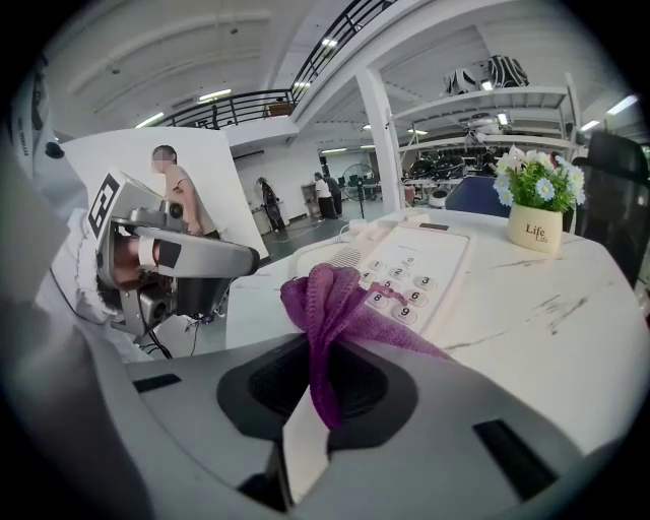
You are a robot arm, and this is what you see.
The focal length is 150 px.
Input: Taking the purple cloth at 330,301 as the reference, how far behind it is the surface at 205,174 in depth?
a: 1.00 m
b: 0.46 m
c: 1.46 m
d: 0.68 m
Output: c
Input: Give me the range from the camera to the surface at 186,257.
a: 0.06 m
b: 0.13 m
c: 0.20 m
d: 0.09 m
Output: d
Input: need distance the surface at 329,127 to the purple cloth at 330,301
a: 5.17 m
b: 7.66 m
Output: a
Input: Need depth of the surface at 321,160 from the camera.
a: 4.65 m
b: 16.51 m
c: 8.76 m
d: 2.47 m
Output: a
Input: Is the camera closer to the surface at 314,163 than to the surface at 329,127?
a: No
b: Yes
Output: a
